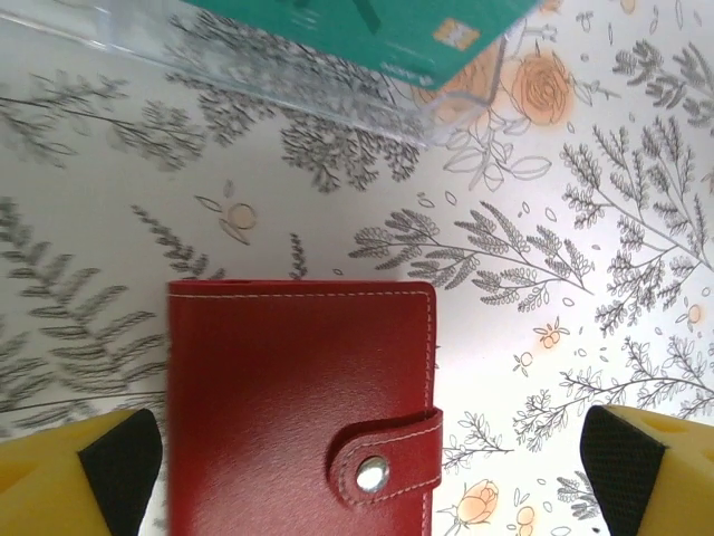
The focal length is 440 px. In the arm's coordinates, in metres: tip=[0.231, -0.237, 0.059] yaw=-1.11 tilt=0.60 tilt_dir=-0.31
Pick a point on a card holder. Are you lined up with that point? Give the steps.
Card holder: at (296, 391)
Going straight down, the gripper lands at: (328, 394)
Error right in the picture: about -0.009 m
Error up in the picture: about 0.002 m
Picture right, in the arm's axes = (cos(yaw), sin(yaw)) = (cos(-1.11), sin(-1.11)) = (0.445, -0.896)
Picture up, in the arm's axes = (-sin(yaw), cos(yaw)) = (0.896, 0.445)
Move = error right * picture right + error up * picture up = -0.009 * (0.445, -0.896) + 0.002 * (0.896, 0.445) = (-0.002, 0.009) m
New position = tip + move = (0.231, -0.237) + (-0.002, 0.009) = (0.229, -0.228) m
Length of the move = sqrt((-0.002)^2 + 0.009^2) = 0.009 m
Lined up (within 0.02 m)? 0.009 < 0.02, so yes
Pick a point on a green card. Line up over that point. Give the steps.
Green card: at (368, 28)
Going straight down, the gripper lands at: (328, 394)
Error right in the picture: about 0.014 m
Error up in the picture: about 0.099 m
Picture right, in the arm's axes = (cos(yaw), sin(yaw)) = (cos(-1.11), sin(-1.11)) = (0.445, -0.896)
Picture up, in the arm's axes = (-sin(yaw), cos(yaw)) = (0.896, 0.445)
Move = error right * picture right + error up * picture up = 0.014 * (0.445, -0.896) + 0.099 * (0.896, 0.445) = (0.095, 0.032) m
New position = tip + move = (0.231, -0.237) + (0.095, 0.032) = (0.326, -0.205) m
Length of the move = sqrt(0.095^2 + 0.032^2) = 0.100 m
Already lined up (within 0.02 m)? 0.100 >= 0.02, so no
